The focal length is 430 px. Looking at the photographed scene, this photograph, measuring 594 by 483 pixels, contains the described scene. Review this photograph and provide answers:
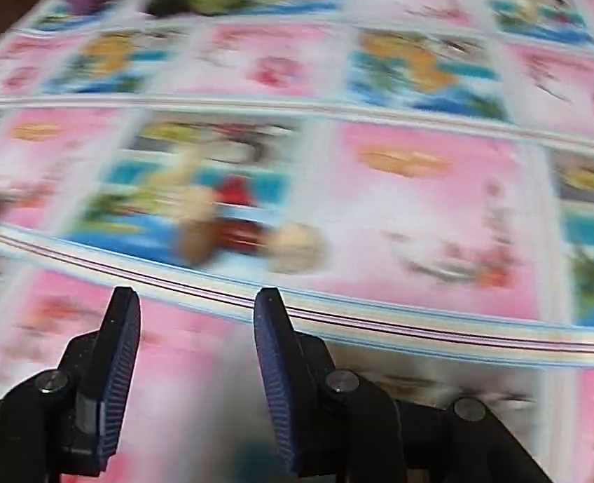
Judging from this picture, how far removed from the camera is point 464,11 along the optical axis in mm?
363

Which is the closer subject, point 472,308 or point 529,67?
point 472,308

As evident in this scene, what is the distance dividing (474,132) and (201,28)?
0.273m

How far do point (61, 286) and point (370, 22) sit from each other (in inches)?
13.14

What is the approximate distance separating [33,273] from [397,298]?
0.190 metres

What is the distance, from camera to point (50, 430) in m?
0.062

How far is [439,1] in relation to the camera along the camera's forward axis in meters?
0.377

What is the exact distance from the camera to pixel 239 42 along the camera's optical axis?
1.140ft

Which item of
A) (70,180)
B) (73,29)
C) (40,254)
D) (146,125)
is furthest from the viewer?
(73,29)

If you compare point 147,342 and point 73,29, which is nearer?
point 147,342

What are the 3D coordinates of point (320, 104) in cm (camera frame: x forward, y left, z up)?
(28.1, -1.8, 9.1)

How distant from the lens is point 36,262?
0.695ft

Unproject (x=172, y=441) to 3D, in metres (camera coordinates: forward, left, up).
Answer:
(0.155, 0.045, -0.082)

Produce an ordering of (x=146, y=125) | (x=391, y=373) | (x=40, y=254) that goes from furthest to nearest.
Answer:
(x=146, y=125) → (x=40, y=254) → (x=391, y=373)

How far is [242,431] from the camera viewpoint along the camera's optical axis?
159 mm

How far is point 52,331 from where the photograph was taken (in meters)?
0.185

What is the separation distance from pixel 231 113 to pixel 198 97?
3.7 centimetres

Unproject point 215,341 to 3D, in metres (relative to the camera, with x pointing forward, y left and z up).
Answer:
(0.184, 0.034, -0.044)

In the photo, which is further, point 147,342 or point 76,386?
point 147,342

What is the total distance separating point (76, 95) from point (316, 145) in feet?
0.711

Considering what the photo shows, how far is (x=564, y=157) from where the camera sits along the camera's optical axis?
0.240m

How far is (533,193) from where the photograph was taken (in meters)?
0.224

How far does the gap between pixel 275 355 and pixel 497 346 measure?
0.419 feet
